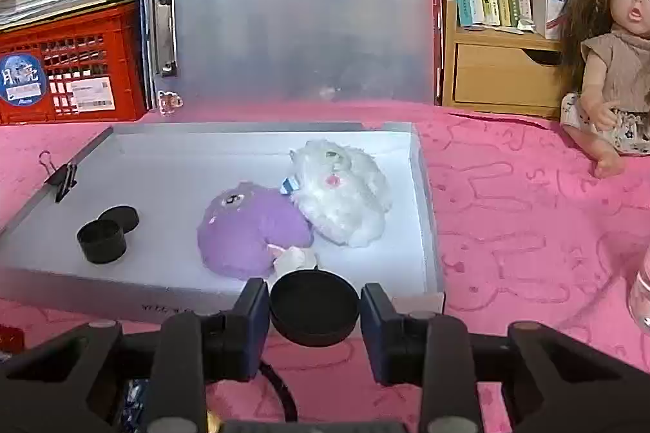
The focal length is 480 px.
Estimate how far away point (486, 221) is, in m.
0.343
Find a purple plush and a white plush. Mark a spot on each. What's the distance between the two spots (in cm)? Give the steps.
Purple plush: pixel (249, 218), depth ≈ 29.9 cm
White plush: pixel (343, 194), depth ≈ 29.8 cm
Gap in the image plane ≈ 6.0 cm
Depth gap = 29.9 − 29.8 = 0.1 cm
Distance = √(gap in the image plane² + depth gap²) = √(6.0² + 0.1²) = 6.0 cm
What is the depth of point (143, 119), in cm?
56.6
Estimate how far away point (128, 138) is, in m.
0.453
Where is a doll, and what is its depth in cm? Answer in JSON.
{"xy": [636, 32], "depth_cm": 38.7}
